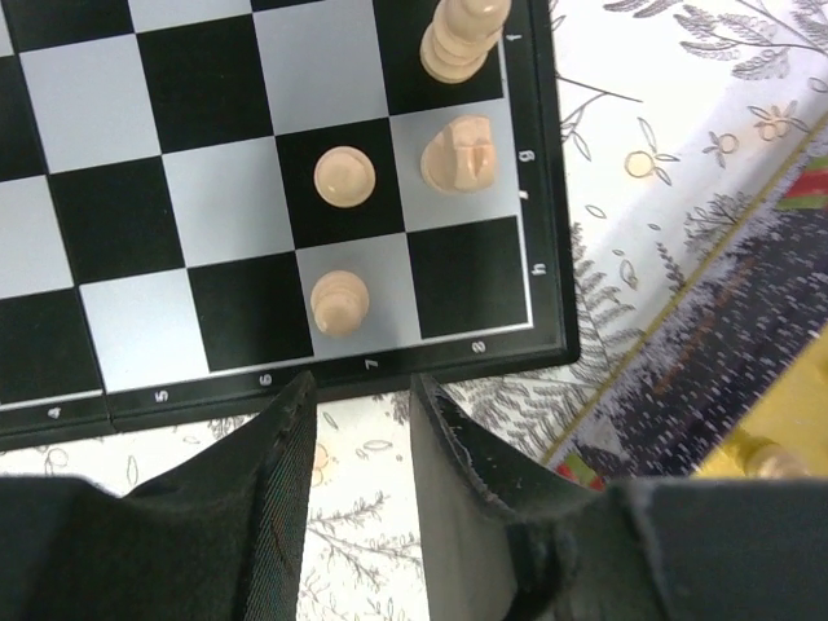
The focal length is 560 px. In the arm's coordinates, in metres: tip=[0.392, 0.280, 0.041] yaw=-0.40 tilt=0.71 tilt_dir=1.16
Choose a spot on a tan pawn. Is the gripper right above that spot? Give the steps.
Tan pawn: pixel (337, 300)
Going straight down, the gripper lands at: (364, 370)
Offset right in the image ≈ -0.008 m
Offset up in the image ≈ 0.021 m
Image right, in the arm's axes = (cos(yaw), sin(yaw)) = (cos(-0.40), sin(-0.40)) = (0.921, -0.389)
Image up, in the arm's axes = (-sin(yaw), cos(yaw)) = (0.389, 0.921)
Move = offset right × image right + offset up × image up = -0.008 × (0.921, -0.389) + 0.021 × (0.389, 0.921) = (0.001, 0.022) m
Target = tip + move = (0.392, 0.280) + (0.001, 0.022) = (0.393, 0.302) m
Distance to move = √(0.001² + 0.022²) = 0.022 m
Lined up (within 0.02 m)? 0.022 ≥ 0.02, so no
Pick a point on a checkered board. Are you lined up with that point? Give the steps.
Checkered board: pixel (127, 122)
Going straight down, the gripper lands at: (364, 370)
Offset right in the image ≈ -0.064 m
Offset up in the image ≈ 0.070 m
Image right, in the arm's axes = (cos(yaw), sin(yaw)) = (cos(-0.40), sin(-0.40)) = (0.921, -0.389)
Image up, in the arm's axes = (-sin(yaw), cos(yaw)) = (0.389, 0.921)
Move = offset right × image right + offset up × image up = -0.064 × (0.921, -0.389) + 0.070 × (0.389, 0.921) = (-0.032, 0.089) m
Target = tip + move = (0.392, 0.280) + (-0.032, 0.089) = (0.360, 0.369) m
Distance to move = √((-0.032)² + 0.089²) = 0.095 m
Lined up (within 0.02 m)? 0.095 ≥ 0.02, so no
